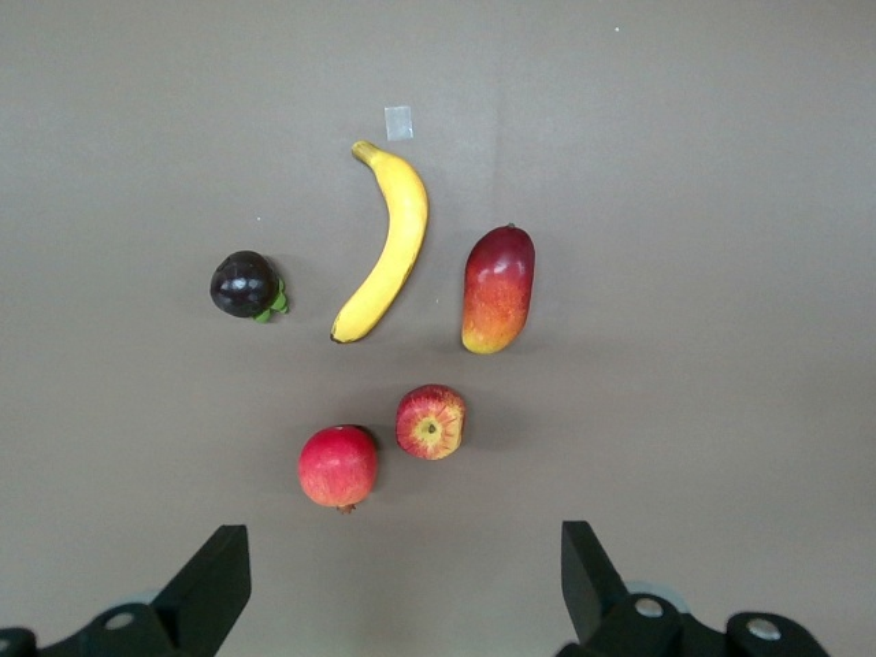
The way the banana must go, vertically in the frame, to land at the uniformly red fruit at pixel (338, 457) is down.
The way the banana must go, vertically in the frame, to land at the small round apple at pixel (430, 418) is down.
Direction to move the gripper sideways, toward the uniformly red fruit at pixel (338, 457): left.
On the horizontal axis of the image, the gripper is positioned relative to the banana on the right.
